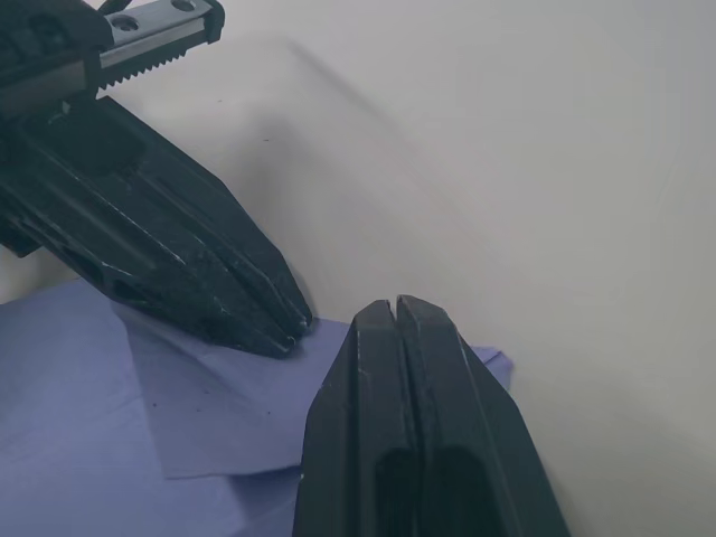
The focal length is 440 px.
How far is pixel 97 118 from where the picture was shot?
0.108m

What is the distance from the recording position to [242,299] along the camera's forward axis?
9.6 cm

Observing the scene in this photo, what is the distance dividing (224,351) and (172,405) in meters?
0.015

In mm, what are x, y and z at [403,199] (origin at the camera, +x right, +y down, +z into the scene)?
(14, -20, 134)

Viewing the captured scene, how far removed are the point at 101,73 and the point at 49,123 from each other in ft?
0.056

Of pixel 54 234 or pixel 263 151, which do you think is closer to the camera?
pixel 54 234

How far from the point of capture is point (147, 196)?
0.319 ft

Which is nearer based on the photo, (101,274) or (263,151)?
(101,274)

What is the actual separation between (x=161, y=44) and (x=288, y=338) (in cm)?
8.7

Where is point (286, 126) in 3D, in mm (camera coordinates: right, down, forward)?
(-25, -49, 154)

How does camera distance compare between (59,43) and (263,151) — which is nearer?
(59,43)

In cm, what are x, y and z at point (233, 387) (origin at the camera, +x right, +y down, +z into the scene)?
(-2.7, 2.6, 9.4)

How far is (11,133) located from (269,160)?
0.227ft

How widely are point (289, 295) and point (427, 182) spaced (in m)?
0.061

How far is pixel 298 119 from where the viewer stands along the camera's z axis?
0.510 feet

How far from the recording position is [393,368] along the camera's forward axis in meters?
0.068

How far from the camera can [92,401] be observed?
0.315 feet

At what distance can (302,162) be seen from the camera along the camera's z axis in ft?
0.476

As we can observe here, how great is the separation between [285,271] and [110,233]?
0.125 ft

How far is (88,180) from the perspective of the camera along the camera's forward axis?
0.096 metres

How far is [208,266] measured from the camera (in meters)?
0.094
